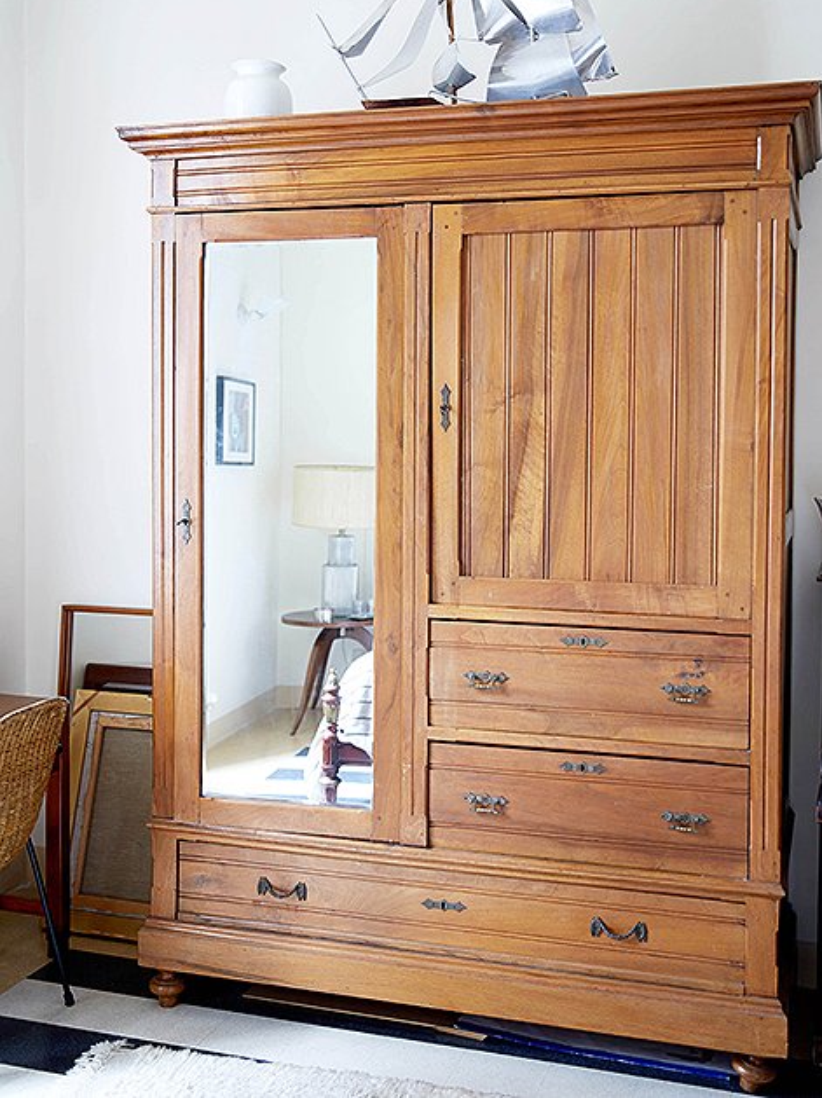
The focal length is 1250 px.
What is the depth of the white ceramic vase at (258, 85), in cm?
293.9
